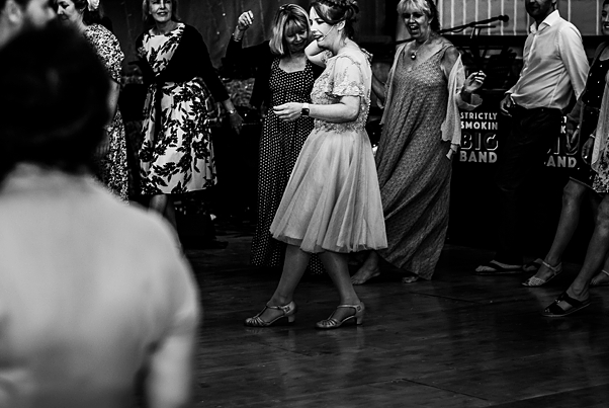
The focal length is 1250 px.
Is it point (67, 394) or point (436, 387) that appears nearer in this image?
point (67, 394)

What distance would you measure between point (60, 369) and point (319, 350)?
3670 millimetres

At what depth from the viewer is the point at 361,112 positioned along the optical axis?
5.69 m

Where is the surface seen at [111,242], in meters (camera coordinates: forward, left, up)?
(1.66, 0.25, -0.05)

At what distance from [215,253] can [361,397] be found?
11.7ft

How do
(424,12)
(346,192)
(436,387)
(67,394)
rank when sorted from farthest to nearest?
(424,12) → (346,192) → (436,387) → (67,394)

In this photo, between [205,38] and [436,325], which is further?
[205,38]

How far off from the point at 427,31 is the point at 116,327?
220 inches

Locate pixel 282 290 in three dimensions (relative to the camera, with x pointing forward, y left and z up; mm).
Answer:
(5667, 97, -386)

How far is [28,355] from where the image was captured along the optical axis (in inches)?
62.4

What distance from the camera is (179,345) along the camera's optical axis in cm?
172

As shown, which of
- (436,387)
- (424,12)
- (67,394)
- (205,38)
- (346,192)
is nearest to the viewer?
(67,394)

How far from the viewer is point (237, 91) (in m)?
9.21

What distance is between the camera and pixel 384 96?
24.8ft

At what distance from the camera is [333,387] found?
4.62 m

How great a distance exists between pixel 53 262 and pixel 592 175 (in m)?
4.77

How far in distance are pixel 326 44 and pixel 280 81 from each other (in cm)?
116

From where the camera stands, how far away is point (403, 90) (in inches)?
280

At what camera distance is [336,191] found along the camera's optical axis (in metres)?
5.63

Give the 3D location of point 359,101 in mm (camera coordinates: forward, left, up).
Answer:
(5570, -246, 456)

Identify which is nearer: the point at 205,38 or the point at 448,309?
the point at 448,309

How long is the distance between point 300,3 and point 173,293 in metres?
10.3

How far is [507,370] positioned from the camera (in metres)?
4.87
